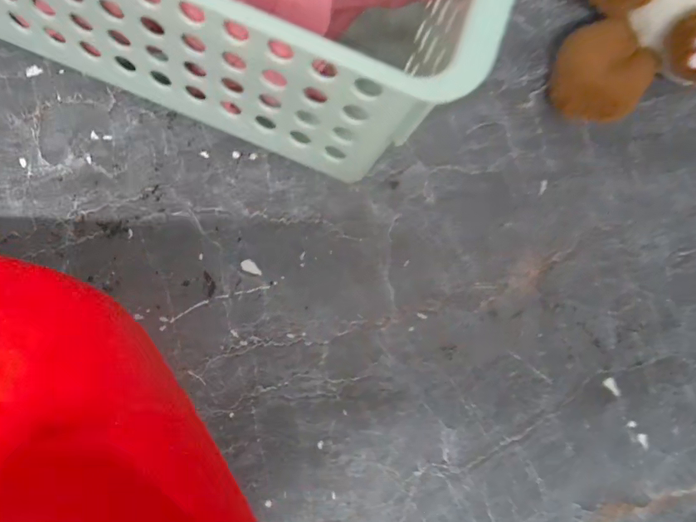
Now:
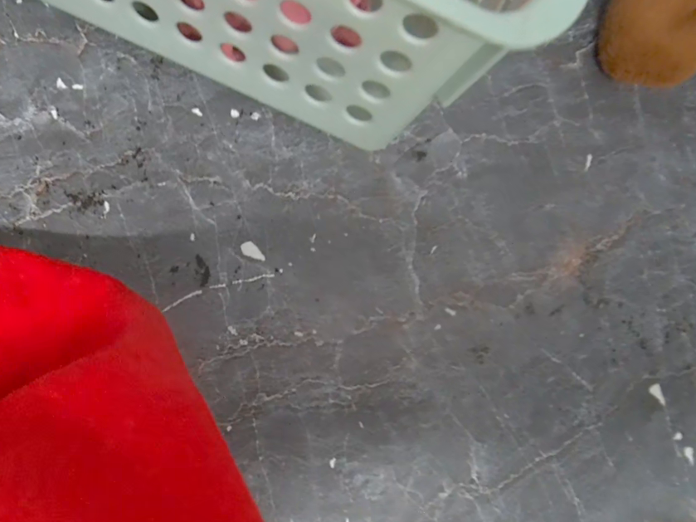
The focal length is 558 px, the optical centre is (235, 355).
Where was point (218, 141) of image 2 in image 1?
[222, 178]
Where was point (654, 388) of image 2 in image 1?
[609, 382]
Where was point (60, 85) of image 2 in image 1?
[93, 136]
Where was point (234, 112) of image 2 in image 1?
[235, 154]
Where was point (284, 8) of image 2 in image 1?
[266, 75]
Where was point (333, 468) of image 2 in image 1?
[320, 449]
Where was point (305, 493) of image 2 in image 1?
[296, 470]
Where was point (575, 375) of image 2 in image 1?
[535, 370]
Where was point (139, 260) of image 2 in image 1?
[157, 276]
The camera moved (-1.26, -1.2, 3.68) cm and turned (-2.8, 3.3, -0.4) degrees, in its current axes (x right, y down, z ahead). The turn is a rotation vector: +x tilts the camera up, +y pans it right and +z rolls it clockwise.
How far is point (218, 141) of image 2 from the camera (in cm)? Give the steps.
Match in image 1: (222, 178)
Lens distortion: small, but non-square pixels can throw off triangulation
Depth by eye ≈ 19.8 cm
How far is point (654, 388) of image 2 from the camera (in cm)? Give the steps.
Match in image 1: (609, 382)
Lens distortion: small
With the camera's turn undone = (609, 382) rotated by (2.8, -3.3, 0.4) degrees = (564, 357)
Shift in x = 564 − 654 = -90 px
Pixels from centre = 564 − 235 = 329 px
Depth = (focal length × move right − pixels from centre × move ahead) ÷ shift = (558 × (-1.26) − 329 × 3.68) ÷ (-90) = (-703.08 − 1210.72) ÷ (-90) = -1913.8 ÷ (-90) = 21.3 cm
